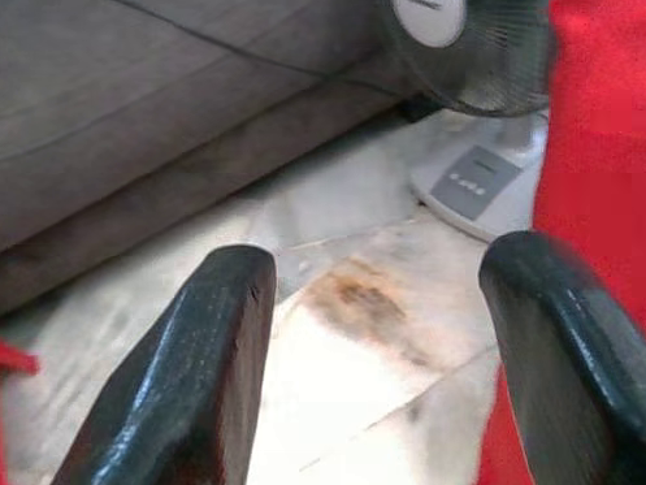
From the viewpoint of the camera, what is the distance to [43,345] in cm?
86.3

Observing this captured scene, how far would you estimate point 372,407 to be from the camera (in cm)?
69.9

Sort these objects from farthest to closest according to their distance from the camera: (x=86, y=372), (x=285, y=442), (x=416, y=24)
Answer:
1. (x=86, y=372)
2. (x=285, y=442)
3. (x=416, y=24)

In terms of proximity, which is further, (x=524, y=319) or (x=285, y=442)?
(x=285, y=442)

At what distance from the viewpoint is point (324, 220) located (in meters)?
0.903

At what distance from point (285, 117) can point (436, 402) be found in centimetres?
47.2

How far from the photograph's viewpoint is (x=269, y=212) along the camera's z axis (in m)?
0.936

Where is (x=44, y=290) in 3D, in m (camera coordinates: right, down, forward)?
(-0.431, 0.074, 0.836)

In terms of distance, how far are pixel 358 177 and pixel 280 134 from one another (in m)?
0.176

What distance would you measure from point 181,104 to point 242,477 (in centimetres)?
67.9

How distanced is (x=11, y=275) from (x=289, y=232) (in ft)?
1.381

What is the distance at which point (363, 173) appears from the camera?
0.950 metres

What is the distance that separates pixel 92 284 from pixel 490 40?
0.732m

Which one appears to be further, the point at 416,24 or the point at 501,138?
the point at 501,138

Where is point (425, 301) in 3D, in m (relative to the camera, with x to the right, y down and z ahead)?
(0.151, 0.086, 0.776)

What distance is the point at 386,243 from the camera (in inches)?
33.44

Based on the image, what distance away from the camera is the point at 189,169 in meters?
0.812

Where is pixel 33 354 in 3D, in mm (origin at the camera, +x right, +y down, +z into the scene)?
(-459, 177, 856)

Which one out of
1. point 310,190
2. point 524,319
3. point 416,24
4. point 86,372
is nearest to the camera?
point 524,319

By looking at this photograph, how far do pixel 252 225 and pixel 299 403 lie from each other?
33.2 cm

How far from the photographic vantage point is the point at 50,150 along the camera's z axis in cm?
65.5

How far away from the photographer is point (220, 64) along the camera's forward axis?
0.685 metres

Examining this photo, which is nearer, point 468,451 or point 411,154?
point 468,451
